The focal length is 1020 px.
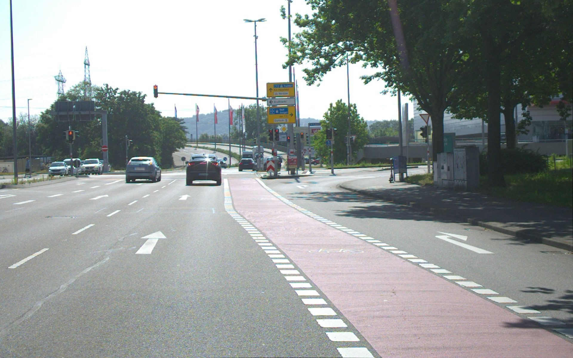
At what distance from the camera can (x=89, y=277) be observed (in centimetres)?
1289

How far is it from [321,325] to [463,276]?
4494mm

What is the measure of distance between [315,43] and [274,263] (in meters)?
34.7

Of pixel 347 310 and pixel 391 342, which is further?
pixel 347 310

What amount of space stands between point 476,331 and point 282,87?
61.3m

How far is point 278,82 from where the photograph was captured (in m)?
69.9

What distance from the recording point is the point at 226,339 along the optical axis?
856cm

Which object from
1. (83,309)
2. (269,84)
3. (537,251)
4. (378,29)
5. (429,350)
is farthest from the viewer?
(269,84)

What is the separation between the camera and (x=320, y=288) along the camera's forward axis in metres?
11.9

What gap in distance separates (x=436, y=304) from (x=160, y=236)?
30.1 ft

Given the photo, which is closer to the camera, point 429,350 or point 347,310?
point 429,350

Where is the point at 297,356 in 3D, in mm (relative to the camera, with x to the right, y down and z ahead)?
(96, 1383, 7851)

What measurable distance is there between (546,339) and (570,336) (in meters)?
0.35

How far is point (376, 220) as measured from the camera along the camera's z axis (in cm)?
2426

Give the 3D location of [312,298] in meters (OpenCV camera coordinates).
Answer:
(0.30, 1.32, 11.08)

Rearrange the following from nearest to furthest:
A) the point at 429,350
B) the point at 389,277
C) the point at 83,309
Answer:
the point at 429,350 → the point at 83,309 → the point at 389,277

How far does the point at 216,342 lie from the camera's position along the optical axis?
842 cm

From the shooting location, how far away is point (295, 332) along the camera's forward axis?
902 cm

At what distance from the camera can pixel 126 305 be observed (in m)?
10.5

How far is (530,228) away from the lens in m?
20.7

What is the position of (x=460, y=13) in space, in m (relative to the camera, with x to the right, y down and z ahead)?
(5.09, -4.66, 29.65)

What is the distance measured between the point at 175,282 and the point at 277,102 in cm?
5777

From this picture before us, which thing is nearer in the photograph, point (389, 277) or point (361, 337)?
point (361, 337)
